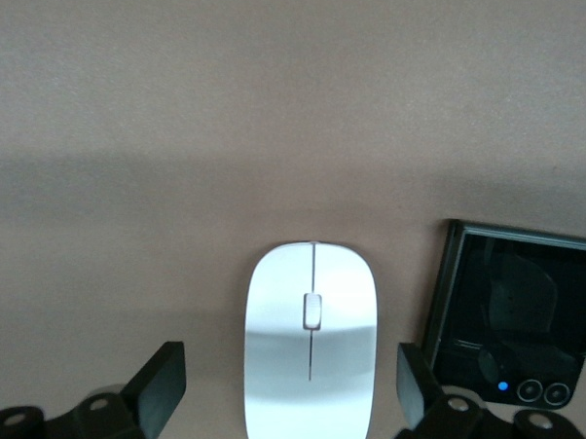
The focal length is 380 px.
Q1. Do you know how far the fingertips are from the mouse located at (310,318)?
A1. It measures 2.5 cm.

